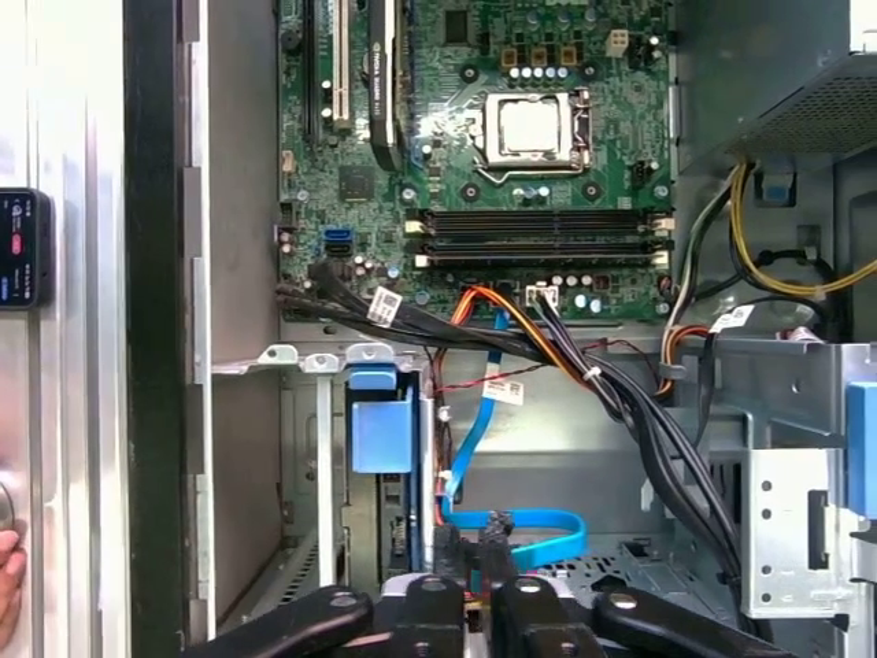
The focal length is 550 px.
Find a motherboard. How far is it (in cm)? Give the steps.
Pixel: (470, 140)
Endpoints: (280, 160), (669, 160)
Apparent size = 669 − 280 = 389 px
Actual size ≈ 24.2 cm
Depth = focal length × actual size / apparent size = 550 × 24.2 / 389 = 34.2 cm
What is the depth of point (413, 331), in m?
0.276
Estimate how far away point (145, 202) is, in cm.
18.3
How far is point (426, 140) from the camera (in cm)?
33.7
